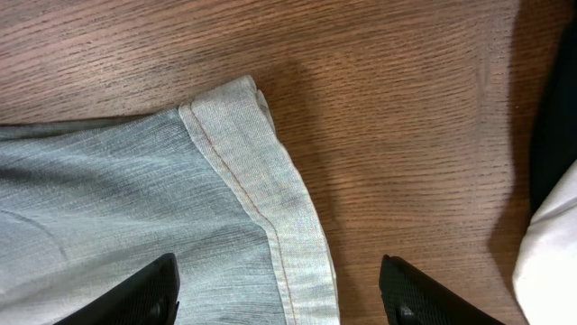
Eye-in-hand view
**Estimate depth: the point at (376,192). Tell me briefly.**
Around 16.0 cm.

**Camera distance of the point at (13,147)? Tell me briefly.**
Approximately 16.9 cm.

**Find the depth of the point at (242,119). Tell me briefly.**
14.1 cm, roughly.

